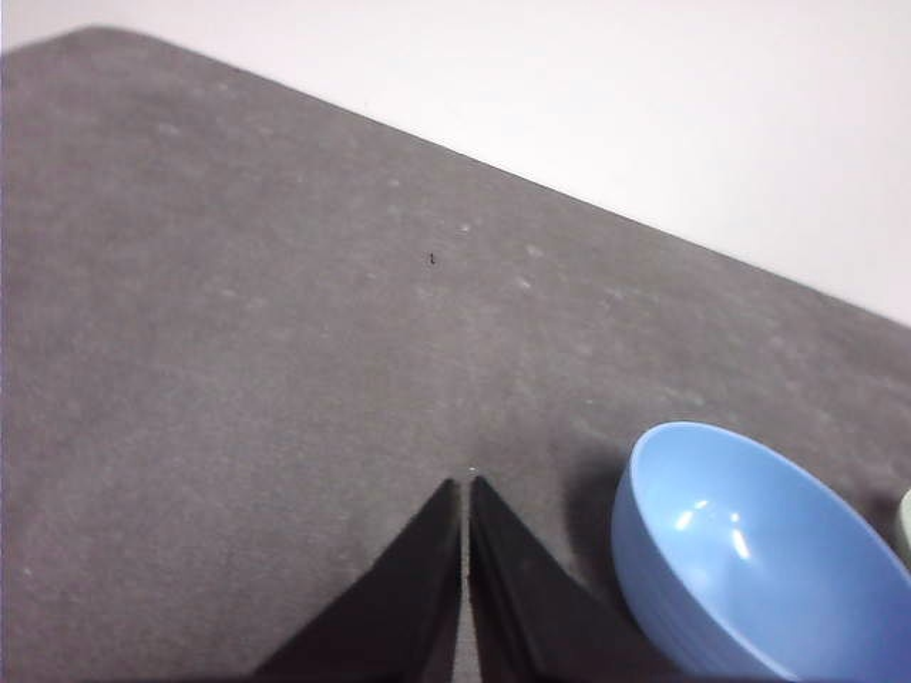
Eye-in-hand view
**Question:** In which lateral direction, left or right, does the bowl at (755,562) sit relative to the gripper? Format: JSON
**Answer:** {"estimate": "right"}

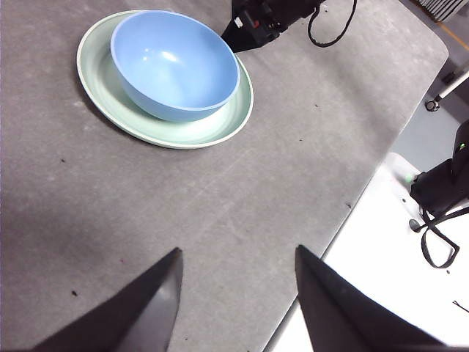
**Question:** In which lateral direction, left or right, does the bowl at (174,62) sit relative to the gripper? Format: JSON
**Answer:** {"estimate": "left"}

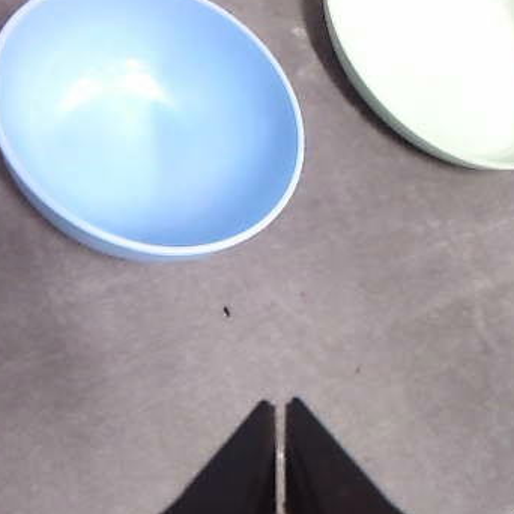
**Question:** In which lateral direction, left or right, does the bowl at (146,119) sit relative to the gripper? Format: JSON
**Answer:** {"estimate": "left"}

